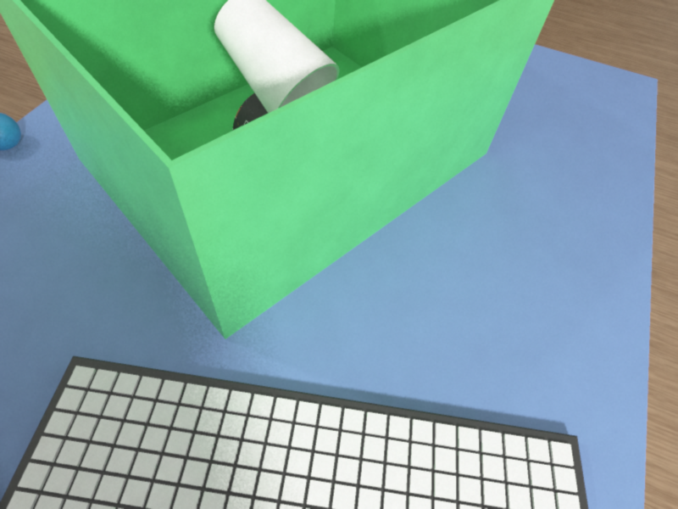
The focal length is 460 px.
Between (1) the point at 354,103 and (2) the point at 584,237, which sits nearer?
(1) the point at 354,103

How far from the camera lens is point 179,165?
0.248 m

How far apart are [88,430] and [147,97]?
14.77 inches

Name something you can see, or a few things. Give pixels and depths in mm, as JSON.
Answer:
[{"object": "cup", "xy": [272, 53], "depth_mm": 407}]

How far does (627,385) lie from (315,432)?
11.54 inches

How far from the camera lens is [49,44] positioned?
12.19 inches

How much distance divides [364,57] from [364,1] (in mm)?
75

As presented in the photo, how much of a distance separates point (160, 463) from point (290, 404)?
0.106 metres

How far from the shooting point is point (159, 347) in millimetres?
416

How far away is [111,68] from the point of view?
0.492 m

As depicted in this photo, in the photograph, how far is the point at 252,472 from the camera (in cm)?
34.8

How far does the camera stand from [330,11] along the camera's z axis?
0.653m

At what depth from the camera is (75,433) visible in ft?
1.163

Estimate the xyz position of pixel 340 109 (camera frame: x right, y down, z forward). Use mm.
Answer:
(1, -99, 315)

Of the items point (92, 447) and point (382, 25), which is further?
point (382, 25)

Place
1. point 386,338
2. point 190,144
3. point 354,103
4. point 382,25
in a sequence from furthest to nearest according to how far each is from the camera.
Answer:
point 382,25 > point 190,144 > point 386,338 > point 354,103

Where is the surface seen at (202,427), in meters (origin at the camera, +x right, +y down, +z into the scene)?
(-0.108, 0.137, 0.363)

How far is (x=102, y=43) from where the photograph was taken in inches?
18.47
